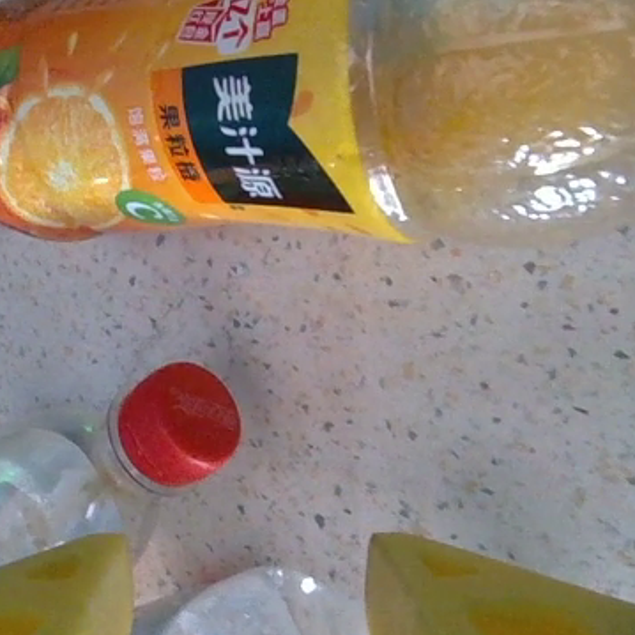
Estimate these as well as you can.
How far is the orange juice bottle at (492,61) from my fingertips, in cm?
8.3 cm
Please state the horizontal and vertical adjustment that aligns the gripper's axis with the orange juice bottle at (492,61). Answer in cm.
right by 3.7 cm; up by 6.0 cm
